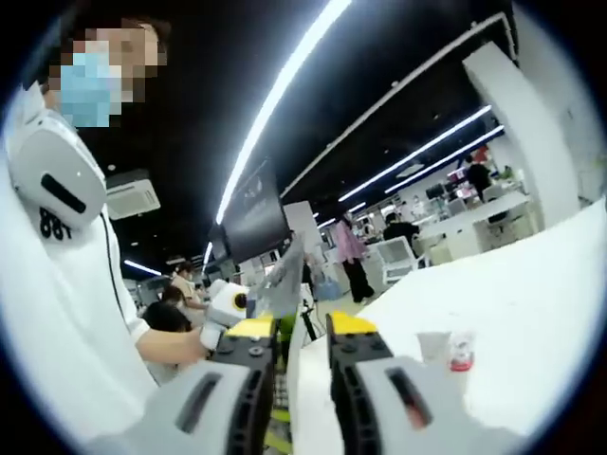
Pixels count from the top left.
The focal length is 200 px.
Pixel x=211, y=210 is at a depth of 3.76 m.
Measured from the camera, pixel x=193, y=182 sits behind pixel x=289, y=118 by 0.39 m.
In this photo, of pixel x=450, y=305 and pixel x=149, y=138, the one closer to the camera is pixel x=450, y=305.
